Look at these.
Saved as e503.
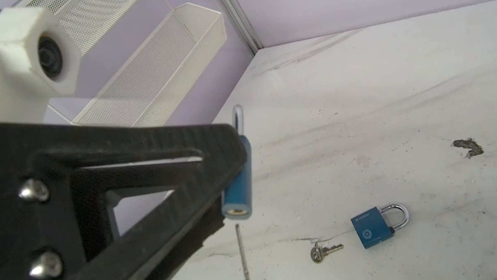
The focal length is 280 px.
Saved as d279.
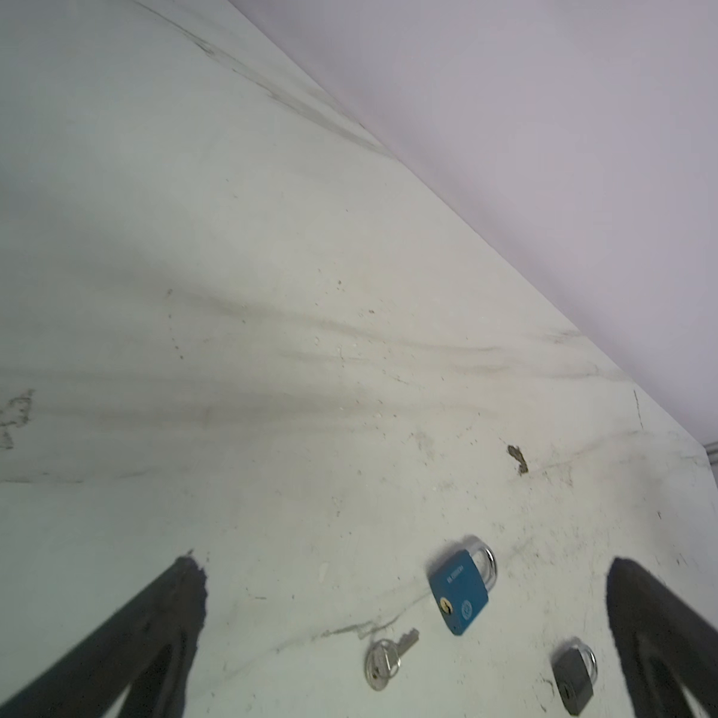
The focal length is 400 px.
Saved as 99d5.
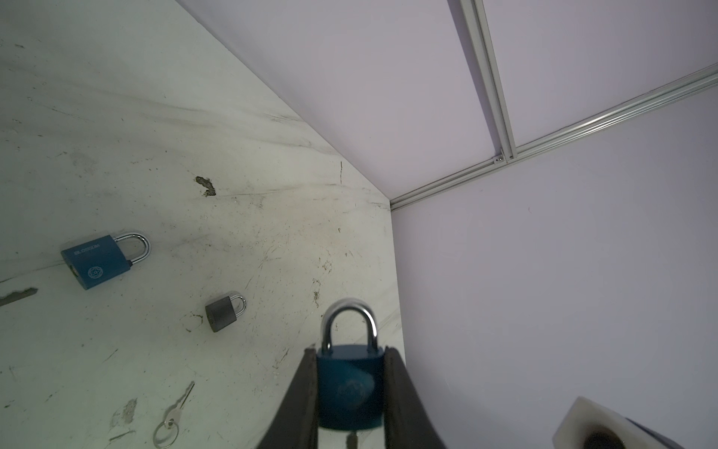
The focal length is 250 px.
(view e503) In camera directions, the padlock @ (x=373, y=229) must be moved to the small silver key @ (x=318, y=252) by 5.5 cm to the left, 3.8 cm down and 3.6 cm forward.
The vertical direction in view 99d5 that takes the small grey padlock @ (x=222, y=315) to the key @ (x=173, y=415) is down.
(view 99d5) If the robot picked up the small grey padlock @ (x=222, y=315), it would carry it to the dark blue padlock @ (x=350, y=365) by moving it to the right in the frame.
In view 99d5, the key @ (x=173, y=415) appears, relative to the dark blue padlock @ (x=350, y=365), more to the left.
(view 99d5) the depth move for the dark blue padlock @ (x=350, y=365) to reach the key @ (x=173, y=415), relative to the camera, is farther
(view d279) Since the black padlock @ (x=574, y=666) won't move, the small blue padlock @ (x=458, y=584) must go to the right in the image to meet it.
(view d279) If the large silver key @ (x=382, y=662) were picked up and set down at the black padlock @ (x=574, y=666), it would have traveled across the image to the right.
